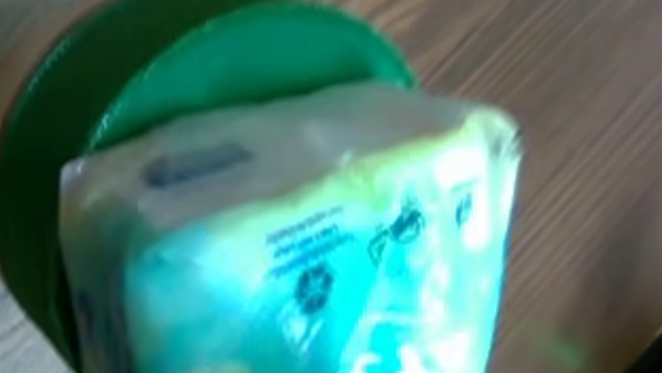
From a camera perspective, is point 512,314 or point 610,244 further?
point 610,244

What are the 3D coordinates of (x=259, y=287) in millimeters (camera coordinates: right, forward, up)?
(-7, 68, -10)

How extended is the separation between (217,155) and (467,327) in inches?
1.53

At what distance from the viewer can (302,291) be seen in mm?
71

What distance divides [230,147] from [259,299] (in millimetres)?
18

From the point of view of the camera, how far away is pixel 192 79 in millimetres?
80

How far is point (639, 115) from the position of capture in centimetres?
34.8

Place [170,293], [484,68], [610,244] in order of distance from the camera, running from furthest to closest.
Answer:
[610,244], [484,68], [170,293]

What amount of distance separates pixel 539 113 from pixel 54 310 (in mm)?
245

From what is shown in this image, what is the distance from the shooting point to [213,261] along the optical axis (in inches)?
2.53

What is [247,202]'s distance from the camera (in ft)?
0.221

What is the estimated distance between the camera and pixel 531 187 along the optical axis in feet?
1.012

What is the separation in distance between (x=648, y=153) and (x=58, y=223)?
34.6cm

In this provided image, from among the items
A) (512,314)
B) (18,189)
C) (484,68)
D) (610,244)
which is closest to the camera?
(18,189)

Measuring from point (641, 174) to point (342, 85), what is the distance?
318 mm

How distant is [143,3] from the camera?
88mm

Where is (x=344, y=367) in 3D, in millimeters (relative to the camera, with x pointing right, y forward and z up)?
(1, 78, -20)

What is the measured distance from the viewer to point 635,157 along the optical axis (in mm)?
361

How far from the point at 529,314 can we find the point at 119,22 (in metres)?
0.302

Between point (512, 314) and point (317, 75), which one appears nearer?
point (317, 75)

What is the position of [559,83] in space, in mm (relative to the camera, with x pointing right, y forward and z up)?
(88, 294, 41)

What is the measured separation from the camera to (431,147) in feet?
0.255

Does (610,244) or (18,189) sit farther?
(610,244)
